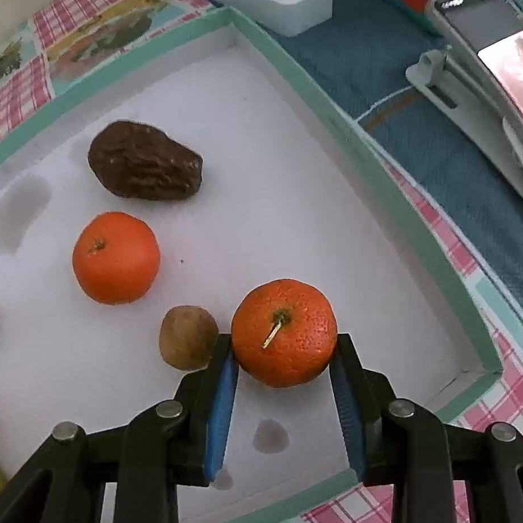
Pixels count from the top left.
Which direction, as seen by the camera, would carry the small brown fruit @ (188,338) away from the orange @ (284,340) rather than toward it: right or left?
Left
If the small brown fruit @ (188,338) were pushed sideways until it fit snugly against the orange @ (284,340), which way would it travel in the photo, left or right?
Right
